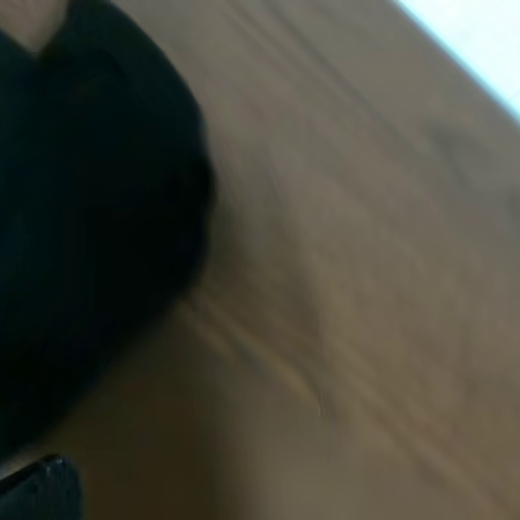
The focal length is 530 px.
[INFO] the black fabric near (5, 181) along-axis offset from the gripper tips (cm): 13
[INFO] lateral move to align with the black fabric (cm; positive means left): 12
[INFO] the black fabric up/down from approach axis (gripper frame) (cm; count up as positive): 2
